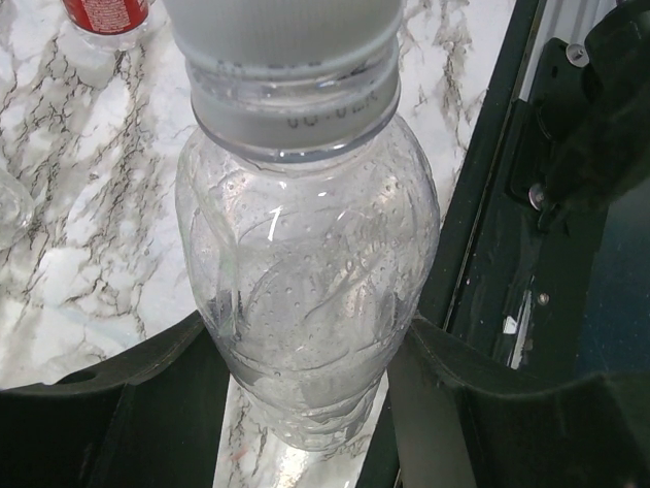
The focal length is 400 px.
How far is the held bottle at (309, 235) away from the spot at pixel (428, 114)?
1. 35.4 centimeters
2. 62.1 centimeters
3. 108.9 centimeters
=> 1. 35.4 centimeters
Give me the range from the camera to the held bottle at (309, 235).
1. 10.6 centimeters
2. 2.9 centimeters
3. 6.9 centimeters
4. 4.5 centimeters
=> 3. 6.9 centimeters
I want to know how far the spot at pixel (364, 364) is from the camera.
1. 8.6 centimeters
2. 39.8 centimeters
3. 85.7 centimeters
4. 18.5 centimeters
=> 1. 8.6 centimeters
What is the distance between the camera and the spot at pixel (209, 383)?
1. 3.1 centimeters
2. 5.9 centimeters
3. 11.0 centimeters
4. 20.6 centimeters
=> 3. 11.0 centimeters
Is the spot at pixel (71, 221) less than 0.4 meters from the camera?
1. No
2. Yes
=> 2. Yes
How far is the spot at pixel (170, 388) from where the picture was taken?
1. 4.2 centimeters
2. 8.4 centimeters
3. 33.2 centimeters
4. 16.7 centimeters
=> 2. 8.4 centimeters
